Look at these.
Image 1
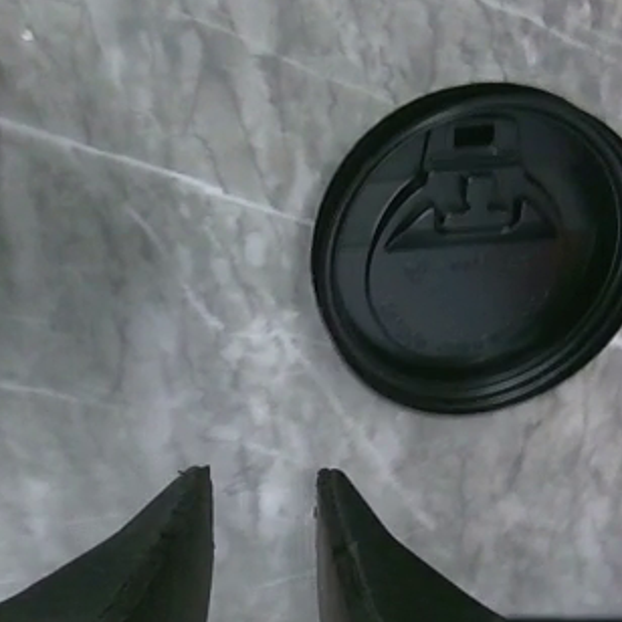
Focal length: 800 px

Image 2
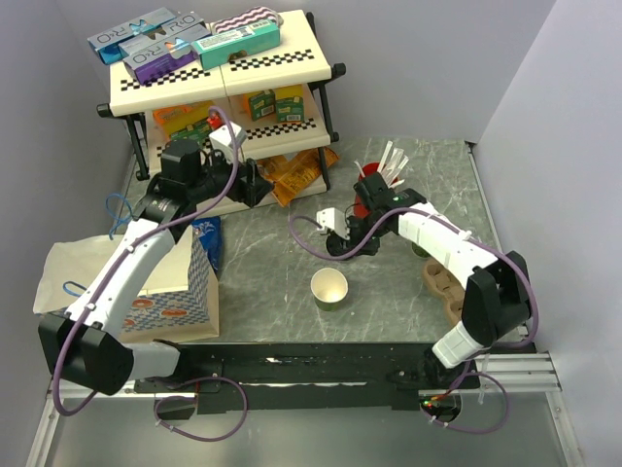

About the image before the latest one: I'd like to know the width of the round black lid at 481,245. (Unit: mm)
Roughly 92 mm.
